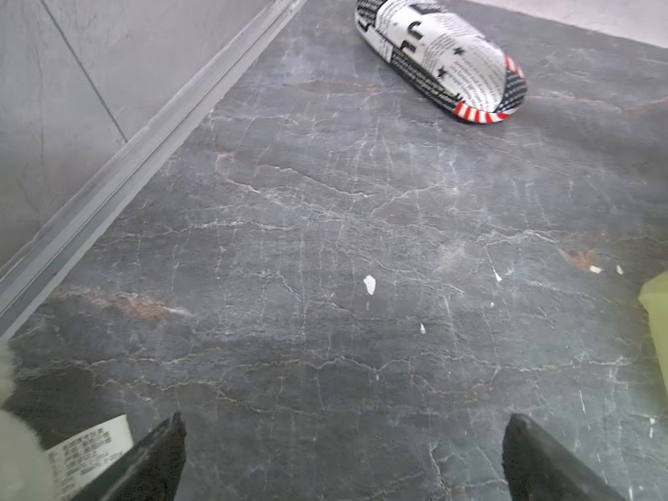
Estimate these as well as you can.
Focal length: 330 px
> Looking down from my wrist, is the newspaper-print roll off to my left? (Y/N)
N.
> tcp to the newspaper-print roll along the approach axis, how far
Measure in cm. Answer in a sentence.
The axial distance from the jaws to the newspaper-print roll is 20.4 centimetres.
> Compute the up-down displacement of the newspaper-print roll from the gripper's pointing axis in the gripper's own frame. Measure in cm. Answer in a sentence.
For the arm to point straight at the newspaper-print roll, its up/down shift in the gripper's own frame is 10.9 centimetres up.
